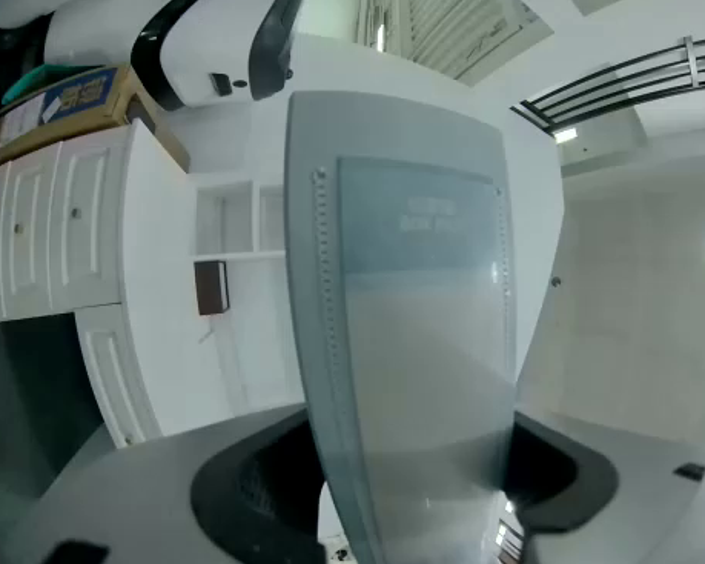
depth from camera for the surface at (x=420, y=86)
[1] 878 centimetres [2] 121 centimetres [3] 453 centimetres [4] 234 centimetres
[2]
How far is the surface at (x=228, y=140) from me, looking through this camera?
[1] 171 centimetres [2] 93 centimetres [3] 313 centimetres
[2]
Camera-to-surface at (x=562, y=157) range?
[1] 112 centimetres [2] 241 centimetres
[2]
What's the 3D distance the surface at (x=420, y=86) to the surface at (x=255, y=335)?
[1] 377 centimetres [2] 78 centimetres [3] 172 centimetres [4] 36 centimetres
[3]
what is distance of the surface at (x=530, y=225) to the camera
[1] 156 centimetres [2] 78 centimetres [3] 39 centimetres
[1]
